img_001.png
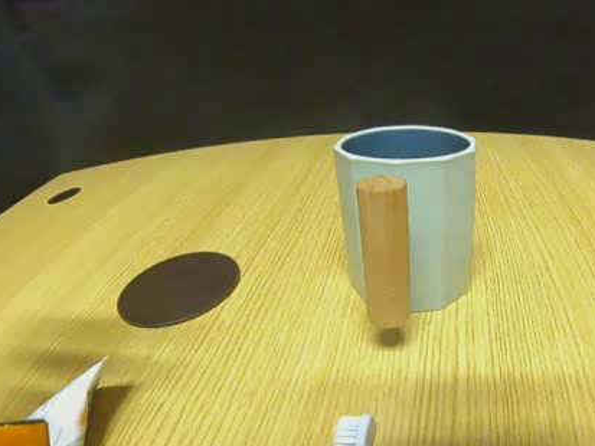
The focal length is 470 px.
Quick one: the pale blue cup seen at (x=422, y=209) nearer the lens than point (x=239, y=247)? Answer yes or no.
yes
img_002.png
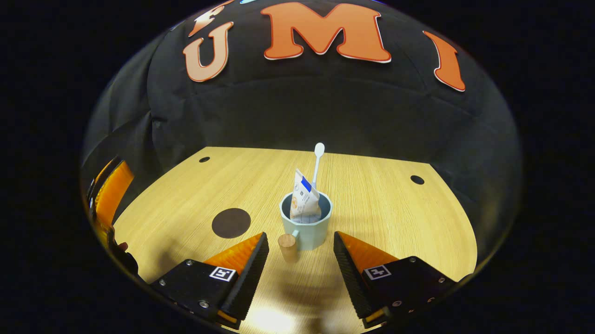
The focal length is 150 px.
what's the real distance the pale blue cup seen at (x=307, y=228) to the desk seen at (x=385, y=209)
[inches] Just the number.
8.2
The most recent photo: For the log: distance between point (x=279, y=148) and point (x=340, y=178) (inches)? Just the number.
10.6
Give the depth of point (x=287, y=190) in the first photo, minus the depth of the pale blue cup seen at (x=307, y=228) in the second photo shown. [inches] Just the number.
10.1
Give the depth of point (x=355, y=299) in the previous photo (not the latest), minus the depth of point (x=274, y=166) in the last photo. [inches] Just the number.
-7.6
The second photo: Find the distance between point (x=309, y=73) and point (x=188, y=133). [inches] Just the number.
23.7
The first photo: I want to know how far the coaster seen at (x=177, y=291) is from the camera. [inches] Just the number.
11.5
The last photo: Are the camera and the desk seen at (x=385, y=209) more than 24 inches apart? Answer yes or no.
no
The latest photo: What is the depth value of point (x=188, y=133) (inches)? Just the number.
21.3
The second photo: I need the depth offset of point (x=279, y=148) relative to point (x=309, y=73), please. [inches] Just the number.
8.6
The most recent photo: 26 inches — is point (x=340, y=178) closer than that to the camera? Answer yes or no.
yes
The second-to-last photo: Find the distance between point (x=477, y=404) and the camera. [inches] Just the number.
6.6
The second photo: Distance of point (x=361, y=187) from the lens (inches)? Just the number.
13.4
